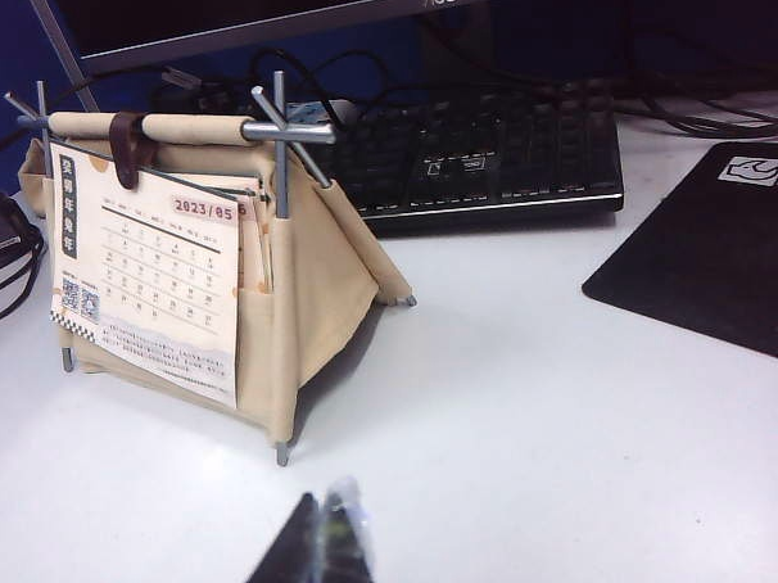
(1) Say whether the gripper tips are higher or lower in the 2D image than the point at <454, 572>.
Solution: higher
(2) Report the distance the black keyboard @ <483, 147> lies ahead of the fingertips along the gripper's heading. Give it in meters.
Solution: 0.352 m
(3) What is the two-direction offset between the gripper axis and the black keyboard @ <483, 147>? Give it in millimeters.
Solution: 81 mm to the right and 63 mm down
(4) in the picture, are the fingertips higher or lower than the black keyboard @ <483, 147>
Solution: lower
